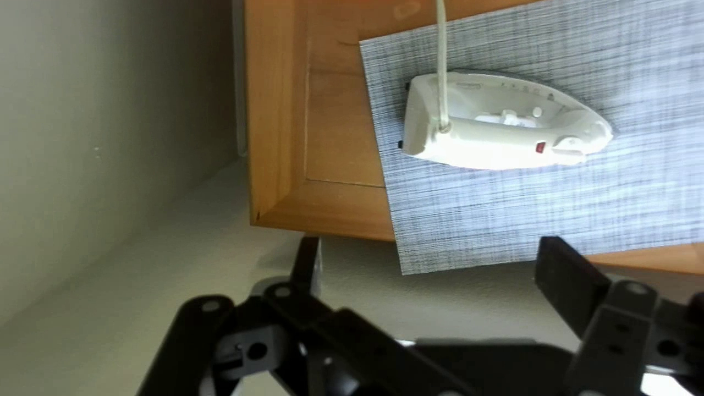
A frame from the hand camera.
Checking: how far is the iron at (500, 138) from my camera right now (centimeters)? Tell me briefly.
Depth: 39.2 cm.
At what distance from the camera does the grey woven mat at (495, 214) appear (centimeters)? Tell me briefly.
55.4 cm.
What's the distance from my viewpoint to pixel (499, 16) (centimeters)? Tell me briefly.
Looks like 45.6 cm.
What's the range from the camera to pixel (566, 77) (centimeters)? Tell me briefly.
Roughly 47.3 cm from the viewpoint.
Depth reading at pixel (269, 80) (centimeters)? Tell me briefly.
It's about 52.0 cm away.
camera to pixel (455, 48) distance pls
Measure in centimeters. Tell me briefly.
It's about 47.6 cm away.
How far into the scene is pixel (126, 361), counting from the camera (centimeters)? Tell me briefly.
48.0 cm, roughly.
